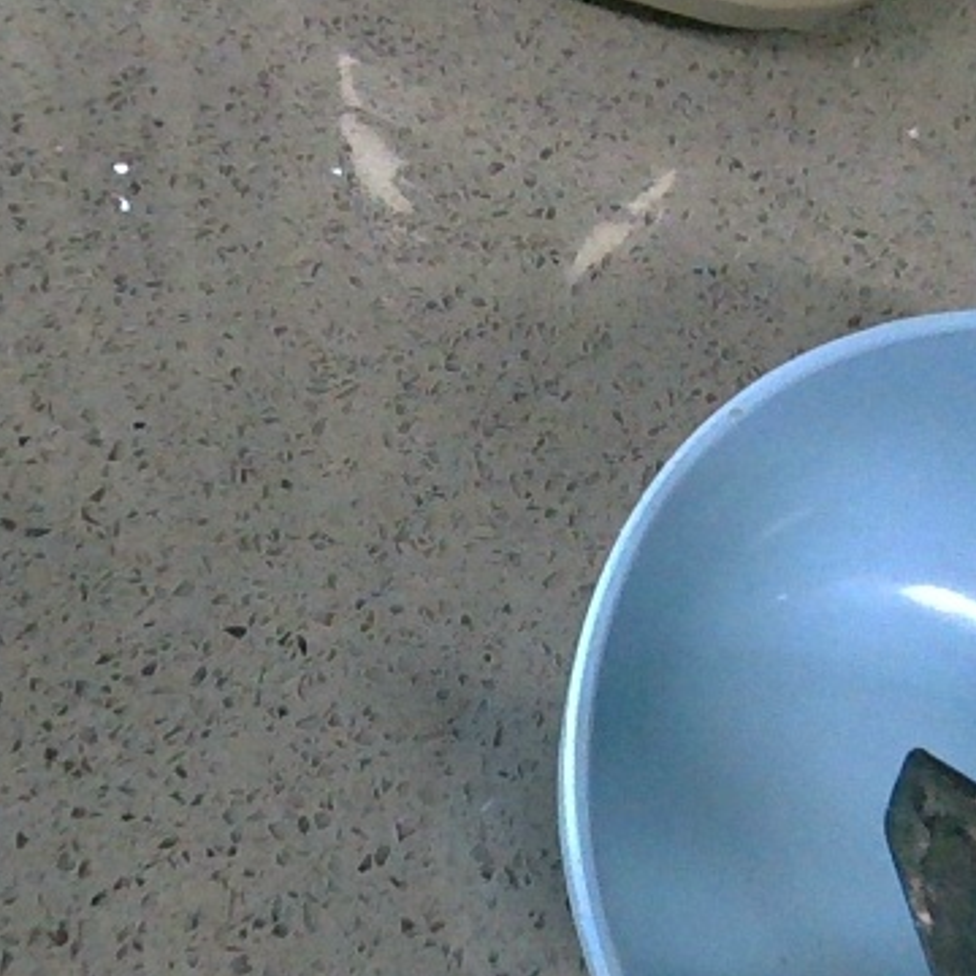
Is 6 inches more than the distance from the fingertips to the blue bowl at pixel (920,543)? (yes/no) yes
